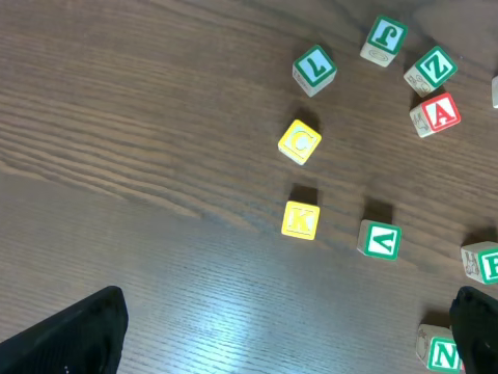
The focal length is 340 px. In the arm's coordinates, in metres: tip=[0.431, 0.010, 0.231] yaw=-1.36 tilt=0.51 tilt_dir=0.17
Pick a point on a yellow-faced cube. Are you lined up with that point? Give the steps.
Yellow-faced cube: at (300, 140)
Where the gripper would land: (278, 234)
Gap right in the picture ≈ 0.018 m
Gap up in the picture ≈ 0.086 m
Picture right, in the arm's axes = (cos(yaw), sin(yaw)) = (cos(-1.36), sin(-1.36)) = (0.209, -0.978)
Picture up, in the arm's axes = (-sin(yaw), cos(yaw)) = (0.978, 0.209)
Move = gap right · picture right + gap up · picture up = 0.018 · (0.209, -0.978) + 0.086 · (0.978, 0.209) = (0.088, 0.000) m
Goal = tip + move = (0.431, 0.010) + (0.088, 0.000) = (0.519, 0.010) m
Length of the move = √(0.088² + 0.000²) = 0.088 m
Lined up (within 0.02 m)? 0.088 ≥ 0.02, so no
